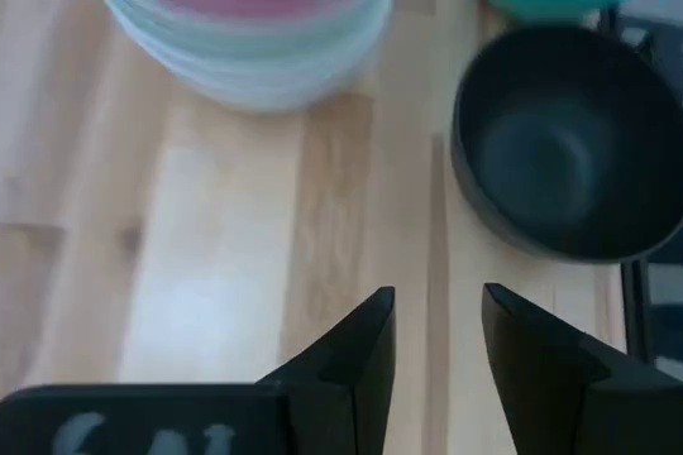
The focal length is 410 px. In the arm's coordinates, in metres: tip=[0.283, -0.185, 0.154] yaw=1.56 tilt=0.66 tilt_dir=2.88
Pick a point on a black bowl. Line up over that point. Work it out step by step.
Black bowl: pixel (577, 153)
Where the gripper would land: (368, 332)
Error right in the image: about 0.145 m
Error up in the image: about 0.125 m
Image right, in the arm's axes = (cos(yaw), sin(yaw)) = (cos(1.56), sin(1.56)) = (0.011, 1.000)
Image up, in the arm's axes = (-sin(yaw), cos(yaw)) = (-1.000, 0.011)
Move = error right * image right + error up * image up = 0.145 * (0.011, 1.000) + 0.125 * (-1.000, 0.011) = (-0.123, 0.146) m
New position = tip + move = (0.283, -0.185) + (-0.123, 0.146) = (0.160, -0.039) m
Length of the move = sqrt((-0.123)^2 + 0.146^2) = 0.191 m
Lined up before the move (within 0.02 m)? 0.191 >= 0.02, so no
